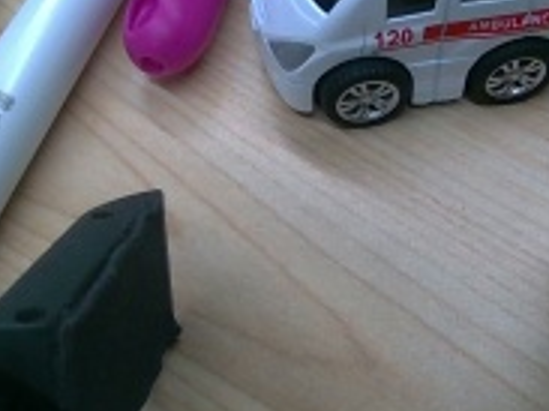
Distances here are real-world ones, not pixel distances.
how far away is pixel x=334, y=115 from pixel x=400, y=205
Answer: Straight-line distance, pixel x=400, y=205 to pixel x=334, y=115: 0.020 m.
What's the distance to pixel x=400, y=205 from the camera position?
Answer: The depth of pixel x=400, y=205 is 0.114 m.
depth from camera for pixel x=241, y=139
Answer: The range from the camera to pixel x=241, y=139 is 0.124 m.
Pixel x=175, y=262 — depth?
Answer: The camera sees pixel x=175, y=262 at a depth of 0.113 m.
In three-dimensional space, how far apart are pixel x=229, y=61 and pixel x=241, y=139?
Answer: Going straight from pixel x=229, y=61 to pixel x=241, y=139 covers 0.019 m.
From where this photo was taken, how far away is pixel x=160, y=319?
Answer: The distance from the camera to pixel x=160, y=319 is 0.086 m.
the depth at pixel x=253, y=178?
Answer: Pixel x=253, y=178 sits 0.119 m from the camera.
